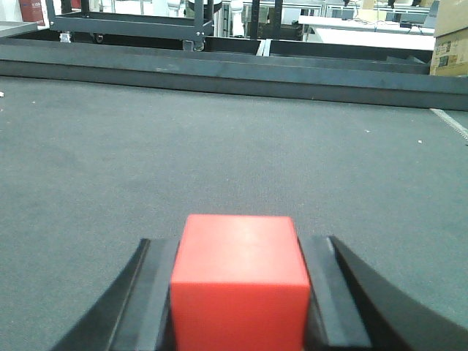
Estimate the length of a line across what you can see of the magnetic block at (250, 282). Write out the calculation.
Actual span ≈ 3.4 cm
Edges: (170, 282), (310, 282)
Apparent span = 310 - 170 = 140 px
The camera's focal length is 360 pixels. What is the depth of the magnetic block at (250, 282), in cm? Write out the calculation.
Distance from the camera = focal length * actual span / apparent span = 360 * 3.4 / 140 = 8.7 cm
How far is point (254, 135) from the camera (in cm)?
70.6
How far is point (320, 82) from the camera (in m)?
0.888
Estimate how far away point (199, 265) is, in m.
0.092
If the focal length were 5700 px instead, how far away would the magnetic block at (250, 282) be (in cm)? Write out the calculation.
Distance from the camera = focal length * actual span / apparent span = 5700 * 3.4 / 140 = 138.4 cm
